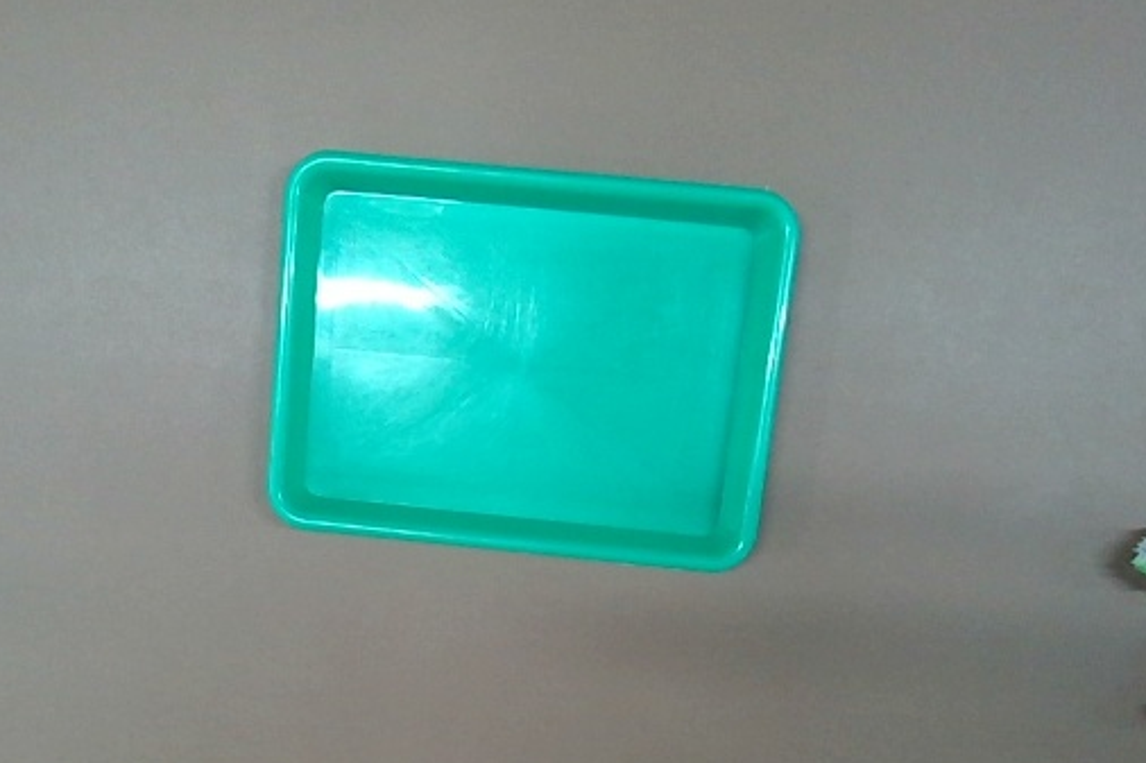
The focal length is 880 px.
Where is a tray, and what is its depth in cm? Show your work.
Location: (528, 356)
Edges: (278, 340), (777, 383)
Apparent size = √((777 − 278)² + (383 − 340)²) = 501 px
Real size ≈ 33.6 cm
Distance = focal length × real size / apparent size = 880 × 33.6 / 501 = 59.0 cm
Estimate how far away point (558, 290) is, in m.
0.602
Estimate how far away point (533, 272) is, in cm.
60.1
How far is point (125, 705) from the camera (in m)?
0.664
